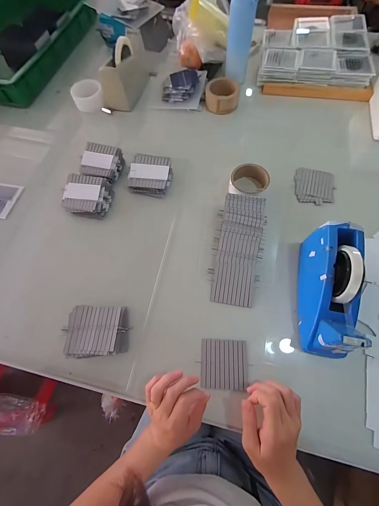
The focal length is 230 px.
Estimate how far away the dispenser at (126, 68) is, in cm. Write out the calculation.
Endpoints: (118, 38), (131, 111)
True size ~ 21.5 cm
Size in the image = sqrt((131 - 118)**2 + (111 - 38)**2) = 74 px
Depth = focal length * true size / size in the image = 230 * 21.5 / 74 = 66.8 cm
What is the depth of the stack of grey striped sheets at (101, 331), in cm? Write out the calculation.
Endpoints: (63, 329), (130, 329)
True size ~ 12.2 cm
Size in the image = 130 - 63 = 67 px
Depth = focal length * true size / size in the image = 230 * 12.2 / 67 = 41.9 cm
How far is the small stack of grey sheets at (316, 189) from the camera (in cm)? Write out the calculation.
Endpoints: (294, 186), (335, 186)
True size ~ 9.5 cm
Size in the image = 335 - 294 = 41 px
Depth = focal length * true size / size in the image = 230 * 9.5 / 41 = 53.3 cm
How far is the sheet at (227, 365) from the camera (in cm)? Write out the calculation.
Endpoints: (225, 339), (225, 390)
True size ~ 8.9 cm
Size in the image = 390 - 339 = 51 px
Depth = focal length * true size / size in the image = 230 * 8.9 / 51 = 40.1 cm
